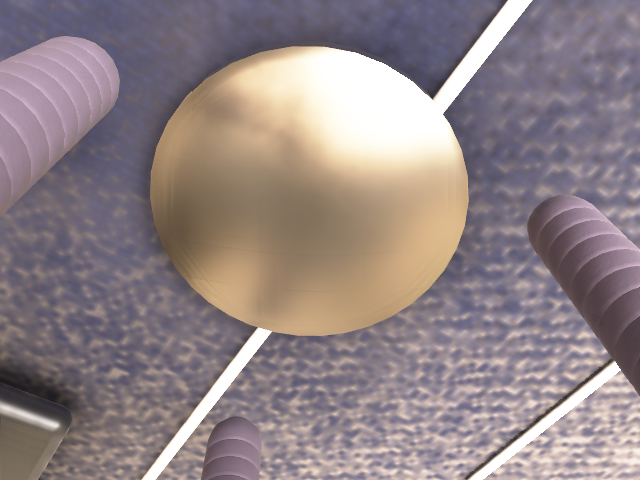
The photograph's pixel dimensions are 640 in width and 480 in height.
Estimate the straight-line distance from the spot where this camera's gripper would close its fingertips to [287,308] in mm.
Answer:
29

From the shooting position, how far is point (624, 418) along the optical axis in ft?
0.705

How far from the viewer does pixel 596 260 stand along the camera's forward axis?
0.343ft

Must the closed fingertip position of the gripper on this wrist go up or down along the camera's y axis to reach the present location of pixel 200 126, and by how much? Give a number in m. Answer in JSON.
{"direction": "up", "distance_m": 0.035}

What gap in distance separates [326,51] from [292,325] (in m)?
0.084

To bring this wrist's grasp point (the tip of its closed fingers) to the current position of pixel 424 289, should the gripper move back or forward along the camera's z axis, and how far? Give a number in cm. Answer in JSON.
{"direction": "forward", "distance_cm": 2.1}

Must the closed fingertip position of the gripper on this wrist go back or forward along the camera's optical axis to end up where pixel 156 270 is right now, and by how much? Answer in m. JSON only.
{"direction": "forward", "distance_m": 0.030}

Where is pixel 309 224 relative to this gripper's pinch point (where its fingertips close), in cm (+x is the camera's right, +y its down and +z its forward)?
(0.3, -1.0, 0.9)

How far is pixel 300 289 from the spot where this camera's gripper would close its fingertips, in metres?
0.022

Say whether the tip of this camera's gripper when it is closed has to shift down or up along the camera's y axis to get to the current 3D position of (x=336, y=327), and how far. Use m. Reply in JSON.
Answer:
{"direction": "down", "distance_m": 0.022}

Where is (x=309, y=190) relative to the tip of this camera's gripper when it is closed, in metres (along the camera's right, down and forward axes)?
(0.003, -0.019, 0.004)

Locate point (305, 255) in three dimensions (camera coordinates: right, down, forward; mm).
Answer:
(-4, 5, 155)

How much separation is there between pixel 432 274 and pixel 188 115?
3.25 inches

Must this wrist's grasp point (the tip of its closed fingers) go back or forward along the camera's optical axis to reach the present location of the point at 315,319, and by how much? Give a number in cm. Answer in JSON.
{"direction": "forward", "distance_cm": 2.5}

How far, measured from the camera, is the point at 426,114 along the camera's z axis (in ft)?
0.440

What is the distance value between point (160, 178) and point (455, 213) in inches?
3.23

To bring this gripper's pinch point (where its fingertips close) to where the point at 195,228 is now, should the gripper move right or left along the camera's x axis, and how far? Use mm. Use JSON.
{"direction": "left", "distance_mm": 30}

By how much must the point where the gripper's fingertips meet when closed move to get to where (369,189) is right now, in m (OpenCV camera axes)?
(0.019, -0.019, 0.004)

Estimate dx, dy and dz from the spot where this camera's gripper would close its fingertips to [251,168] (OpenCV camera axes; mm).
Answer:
(-13, -25, 1)

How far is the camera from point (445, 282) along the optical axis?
177 millimetres
